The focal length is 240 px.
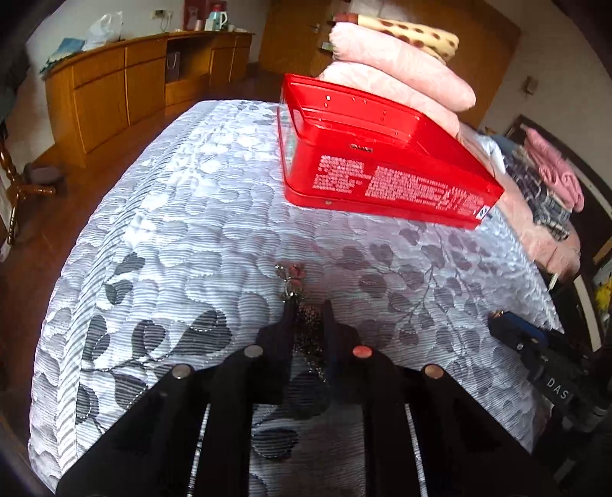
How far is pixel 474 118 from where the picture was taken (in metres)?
2.390

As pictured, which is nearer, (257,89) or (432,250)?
(432,250)

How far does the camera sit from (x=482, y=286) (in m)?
0.183

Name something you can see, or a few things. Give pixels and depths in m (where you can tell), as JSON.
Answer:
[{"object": "red open tin box", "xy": [386, 168], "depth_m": 0.163}, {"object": "grey leaf-patterned bedspread", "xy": [183, 213], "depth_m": 0.154}, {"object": "silver chain necklace", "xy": [306, 317]}, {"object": "wooden sideboard", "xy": [126, 87]}]

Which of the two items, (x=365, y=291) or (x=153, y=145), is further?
(x=153, y=145)

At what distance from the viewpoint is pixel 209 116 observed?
26.8cm

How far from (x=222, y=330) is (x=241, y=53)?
2.881m

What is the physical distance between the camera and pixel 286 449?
8.0 centimetres

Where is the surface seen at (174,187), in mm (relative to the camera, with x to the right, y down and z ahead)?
(-110, -53, 168)

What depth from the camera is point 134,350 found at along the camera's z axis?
0.291 feet

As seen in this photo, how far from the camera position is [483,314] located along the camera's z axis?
0.530 feet

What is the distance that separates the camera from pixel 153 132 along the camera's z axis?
1135 millimetres

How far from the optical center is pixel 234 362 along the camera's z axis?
0.067 m

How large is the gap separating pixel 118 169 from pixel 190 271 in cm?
128.0

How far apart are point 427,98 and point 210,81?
1.935 meters

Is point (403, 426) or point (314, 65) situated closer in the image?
point (403, 426)

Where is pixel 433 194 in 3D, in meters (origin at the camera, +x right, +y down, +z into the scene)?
(0.114, -0.052, 0.189)

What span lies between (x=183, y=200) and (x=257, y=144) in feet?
0.389
